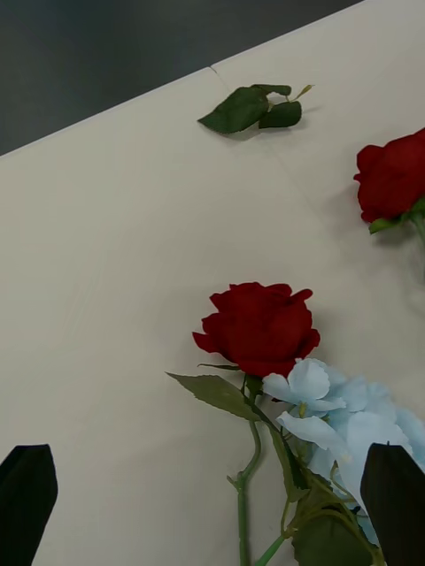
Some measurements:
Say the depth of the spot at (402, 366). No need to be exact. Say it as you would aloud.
Twenty-eight centimetres
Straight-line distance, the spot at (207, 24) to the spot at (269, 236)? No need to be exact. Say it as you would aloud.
One hundred forty-five centimetres
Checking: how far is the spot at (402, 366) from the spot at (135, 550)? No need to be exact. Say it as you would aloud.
Twenty-five centimetres
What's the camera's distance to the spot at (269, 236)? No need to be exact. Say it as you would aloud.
Thirty-two centimetres
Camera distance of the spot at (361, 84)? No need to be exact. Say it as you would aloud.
Thirty-seven centimetres
